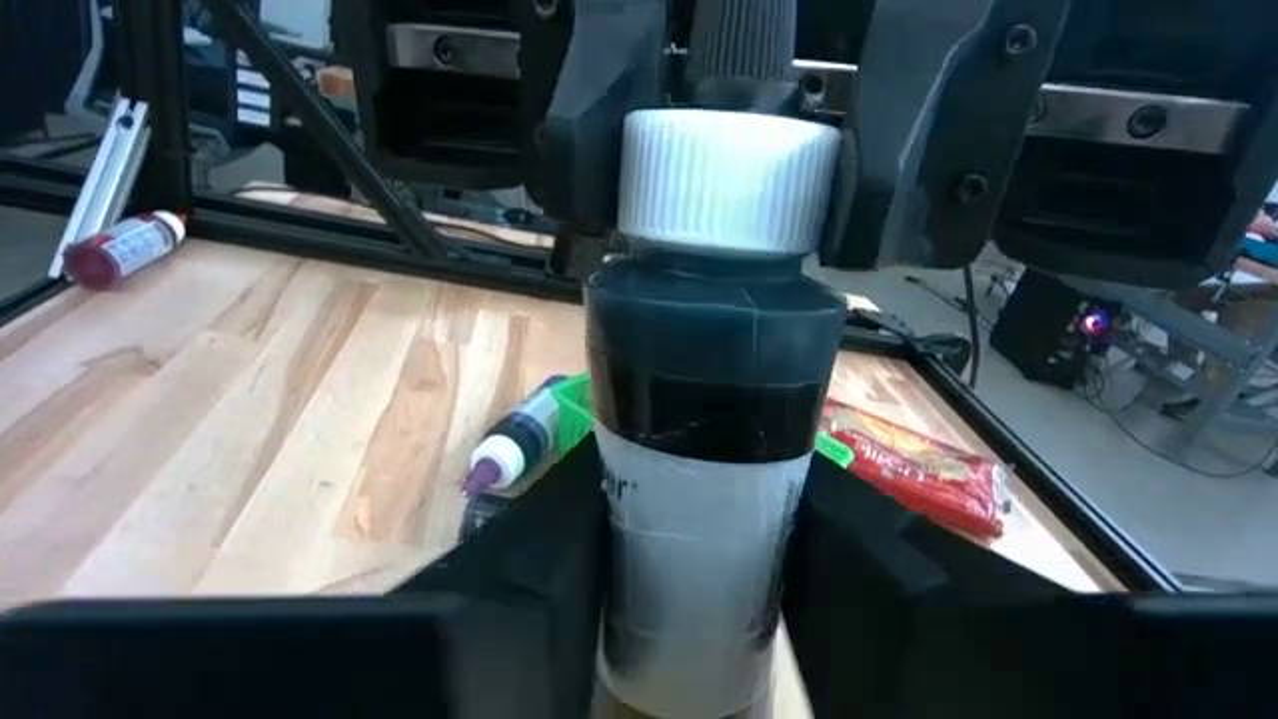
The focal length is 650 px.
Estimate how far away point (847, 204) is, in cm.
7.5
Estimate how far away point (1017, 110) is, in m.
0.108
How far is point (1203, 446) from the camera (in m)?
2.794
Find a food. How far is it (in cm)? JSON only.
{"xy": [947, 482], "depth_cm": 45.7}
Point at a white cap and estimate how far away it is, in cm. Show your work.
Location: (725, 170)
Opposite edges: (622, 175), (829, 190)
Apparent size = √((829 − 622)² + (190 − 175)²) = 208 px
True size ≈ 2.4 cm
Depth = focal length × true size / apparent size = 650 × 2.4 / 208 = 7.5 cm
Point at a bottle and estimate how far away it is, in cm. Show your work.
Location: (108, 256)
Opposite edges: (71, 277), (183, 223)
Apparent size = √((183 − 71)² + (277 − 223)²) = 124 px
True size ≈ 9.3 cm
Depth = focal length × true size / apparent size = 650 × 9.3 / 124 = 48.8 cm
